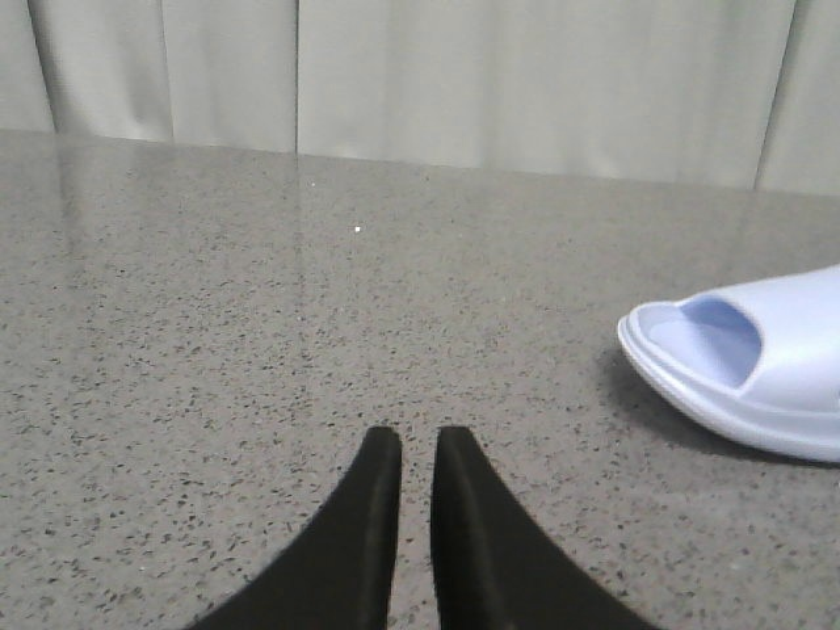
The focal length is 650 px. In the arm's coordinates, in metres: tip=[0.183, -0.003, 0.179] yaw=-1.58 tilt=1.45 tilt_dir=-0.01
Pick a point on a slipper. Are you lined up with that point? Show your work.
Slipper: at (742, 355)
Where the gripper would land, going straight down: below the image
Gap right in the image ≈ 0.141 m
Gap up in the image ≈ 0.142 m
Image right, in the arm's axes = (cos(yaw), sin(yaw)) = (cos(-1.58), sin(-1.58)) = (-0.009, -1.000)
Image up, in the arm's axes = (-sin(yaw), cos(yaw)) = (1.000, -0.009)
Move = gap right · image right + gap up · image up = 0.141 · (-0.009, -1.000) + 0.142 · (1.000, -0.009) = (0.141, -0.142) m
Target = tip + move = (0.183, -0.003) + (0.141, -0.142) = (0.324, -0.145) m
Distance to move = √(0.141² + (-0.142)²) = 0.200 m
Lined up (within 0.02 m)? 0.200 ≥ 0.02, so no
